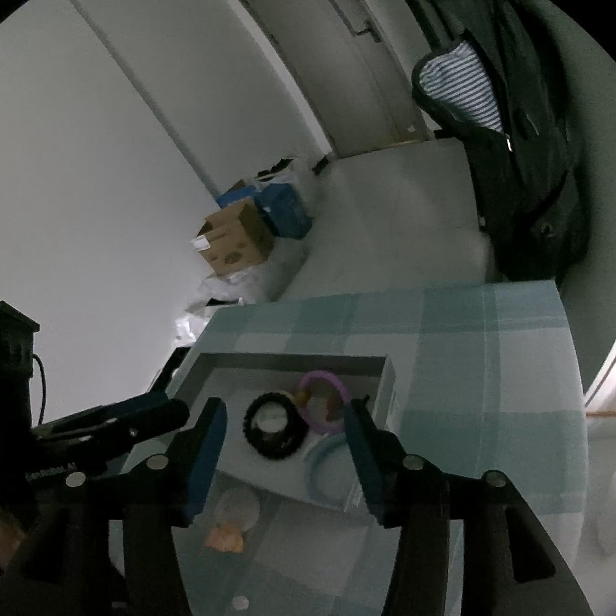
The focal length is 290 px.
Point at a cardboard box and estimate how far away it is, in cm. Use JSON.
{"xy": [232, 240], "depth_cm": 108.7}
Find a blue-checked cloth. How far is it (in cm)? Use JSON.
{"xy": [487, 385], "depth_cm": 17.5}
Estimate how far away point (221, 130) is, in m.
1.292
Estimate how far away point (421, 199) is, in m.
1.174
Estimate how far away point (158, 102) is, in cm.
95.8
